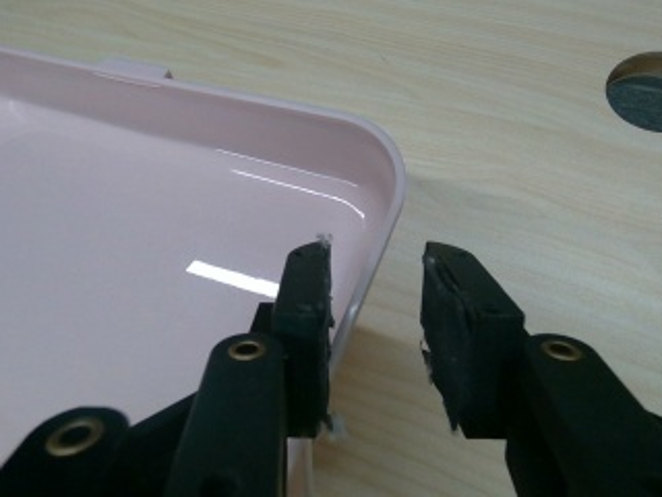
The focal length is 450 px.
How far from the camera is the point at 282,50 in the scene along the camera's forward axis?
280 millimetres

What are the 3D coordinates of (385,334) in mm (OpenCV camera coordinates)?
(25, 39, 205)

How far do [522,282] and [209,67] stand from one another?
228 millimetres

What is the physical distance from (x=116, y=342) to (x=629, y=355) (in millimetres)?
215

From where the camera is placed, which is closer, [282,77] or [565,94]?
[565,94]

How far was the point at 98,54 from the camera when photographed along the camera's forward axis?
0.318m

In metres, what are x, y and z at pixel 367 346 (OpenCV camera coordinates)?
(0.017, 0.045, 0.205)

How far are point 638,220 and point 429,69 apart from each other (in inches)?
5.17

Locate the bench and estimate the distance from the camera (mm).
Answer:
(538, 177), 215 mm

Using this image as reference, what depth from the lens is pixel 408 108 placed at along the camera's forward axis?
9.63 inches

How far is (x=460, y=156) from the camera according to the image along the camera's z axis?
22.8 cm

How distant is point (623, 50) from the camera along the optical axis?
0.749 ft

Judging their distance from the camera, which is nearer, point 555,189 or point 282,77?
point 555,189

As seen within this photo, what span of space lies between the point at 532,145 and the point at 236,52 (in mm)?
189

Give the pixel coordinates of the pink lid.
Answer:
(106,249)

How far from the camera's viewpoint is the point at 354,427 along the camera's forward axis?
0.637 feet

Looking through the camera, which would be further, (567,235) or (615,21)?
(615,21)

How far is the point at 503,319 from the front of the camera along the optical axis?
73 mm

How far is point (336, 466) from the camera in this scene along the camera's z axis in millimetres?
191
